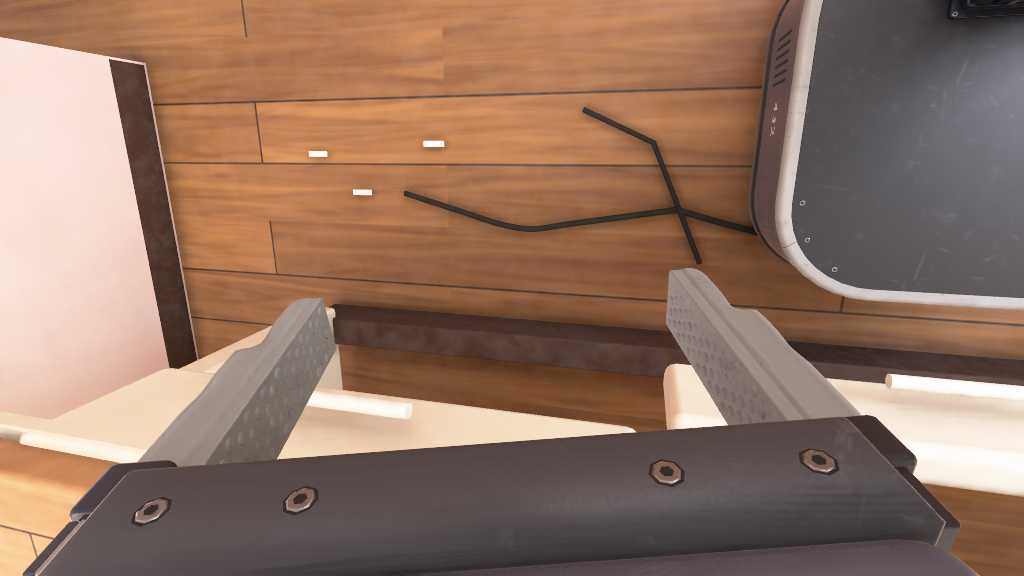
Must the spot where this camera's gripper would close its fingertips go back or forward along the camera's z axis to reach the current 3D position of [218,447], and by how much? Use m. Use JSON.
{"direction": "back", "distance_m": 0.064}

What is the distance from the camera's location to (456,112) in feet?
3.243

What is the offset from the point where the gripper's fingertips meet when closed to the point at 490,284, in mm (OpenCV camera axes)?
(-41, -15, 901)

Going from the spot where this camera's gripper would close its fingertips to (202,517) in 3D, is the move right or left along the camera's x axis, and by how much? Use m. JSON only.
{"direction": "left", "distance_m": 0.037}

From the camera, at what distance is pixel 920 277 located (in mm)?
642

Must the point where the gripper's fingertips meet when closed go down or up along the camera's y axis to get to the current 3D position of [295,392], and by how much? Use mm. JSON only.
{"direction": "down", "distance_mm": 21}

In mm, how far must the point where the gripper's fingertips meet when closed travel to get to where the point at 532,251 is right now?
864

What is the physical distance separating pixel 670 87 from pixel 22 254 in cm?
123.3

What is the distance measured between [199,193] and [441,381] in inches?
28.87

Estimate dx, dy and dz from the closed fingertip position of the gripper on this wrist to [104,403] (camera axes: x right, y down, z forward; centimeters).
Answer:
(-45.6, 12.3, 39.9)

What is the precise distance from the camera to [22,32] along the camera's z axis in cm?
119.9

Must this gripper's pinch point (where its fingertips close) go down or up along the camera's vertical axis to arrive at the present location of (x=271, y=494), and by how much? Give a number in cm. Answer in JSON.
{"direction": "down", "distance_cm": 2.2}

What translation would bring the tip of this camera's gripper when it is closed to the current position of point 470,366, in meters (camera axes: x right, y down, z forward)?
(-0.089, 0.170, 0.964)

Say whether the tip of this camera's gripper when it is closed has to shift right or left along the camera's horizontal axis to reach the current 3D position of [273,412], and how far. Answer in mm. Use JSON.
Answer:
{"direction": "left", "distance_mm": 54}

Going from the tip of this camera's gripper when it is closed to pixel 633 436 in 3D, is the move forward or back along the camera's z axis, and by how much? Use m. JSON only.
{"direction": "back", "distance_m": 0.089}

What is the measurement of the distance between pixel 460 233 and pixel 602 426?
24.76 inches

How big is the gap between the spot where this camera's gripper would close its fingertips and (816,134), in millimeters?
640

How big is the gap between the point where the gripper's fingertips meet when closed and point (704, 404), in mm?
470

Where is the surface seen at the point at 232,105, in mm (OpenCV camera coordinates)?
(-622, -406, 1108)

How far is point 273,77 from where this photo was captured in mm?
1067
